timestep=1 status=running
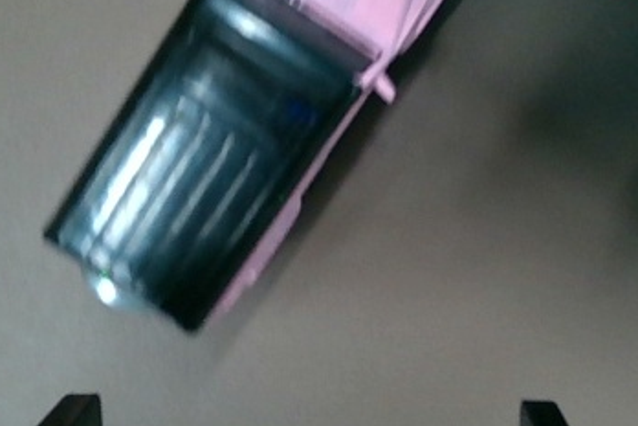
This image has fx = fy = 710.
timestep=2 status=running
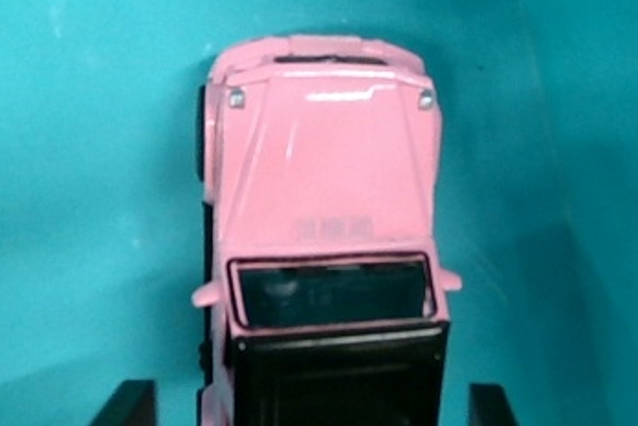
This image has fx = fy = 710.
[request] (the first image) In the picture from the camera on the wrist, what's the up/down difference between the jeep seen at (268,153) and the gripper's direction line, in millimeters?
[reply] 64 up
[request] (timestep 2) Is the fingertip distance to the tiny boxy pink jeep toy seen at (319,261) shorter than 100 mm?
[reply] yes
